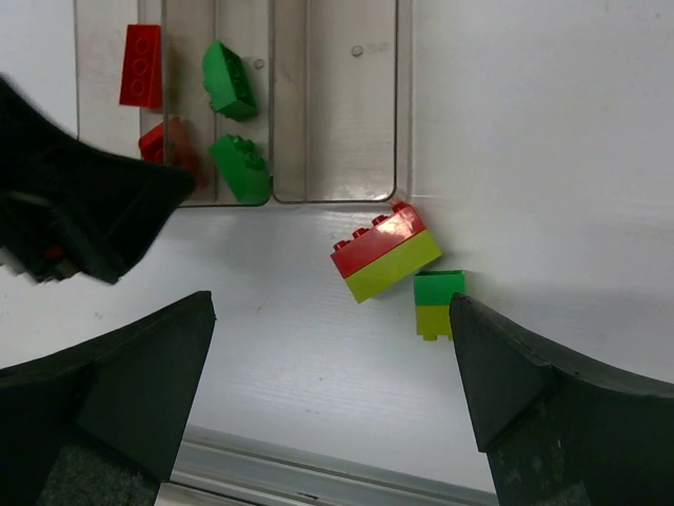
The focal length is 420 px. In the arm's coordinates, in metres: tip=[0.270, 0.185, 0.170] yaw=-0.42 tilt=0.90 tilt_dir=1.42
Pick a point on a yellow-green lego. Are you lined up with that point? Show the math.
Yellow-green lego: at (419, 250)
Spot straight below the gripper: (398, 277)
Offset right in the picture: about 0.013 m
Offset up in the picture: about 0.017 m
Picture right, in the arm's axes = (cos(yaw), sin(yaw)) = (cos(-0.42), sin(-0.42)) = (0.913, -0.408)
Picture up, in the arm's axes = (-sin(yaw), cos(yaw)) = (0.408, 0.913)
Move = offset right * picture right + offset up * picture up = 0.013 * (0.913, -0.408) + 0.017 * (0.408, 0.913) = (0.019, 0.010) m
New position = tip + move = (0.270, 0.185) + (0.019, 0.010) = (0.289, 0.195) m
Length of the move = sqrt(0.019^2 + 0.010^2) = 0.021 m
Lined up (within 0.02 m)? 0.021 >= 0.02, so no
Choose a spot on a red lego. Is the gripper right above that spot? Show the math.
Red lego: at (141, 71)
Spot straight below the gripper: (398, 277)
Offset right in the picture: about -0.208 m
Offset up in the picture: about 0.158 m
Picture right, in the arm's axes = (cos(yaw), sin(yaw)) = (cos(-0.42), sin(-0.42)) = (0.913, -0.408)
Picture up, in the arm's axes = (-sin(yaw), cos(yaw)) = (0.408, 0.913)
Move = offset right * picture right + offset up * picture up = -0.208 * (0.913, -0.408) + 0.158 * (0.408, 0.913) = (-0.125, 0.229) m
New position = tip + move = (0.270, 0.185) + (-0.125, 0.229) = (0.145, 0.414) m
Length of the move = sqrt((-0.125)^2 + 0.229^2) = 0.261 m
Lined up (within 0.02 m)? 0.261 >= 0.02, so no
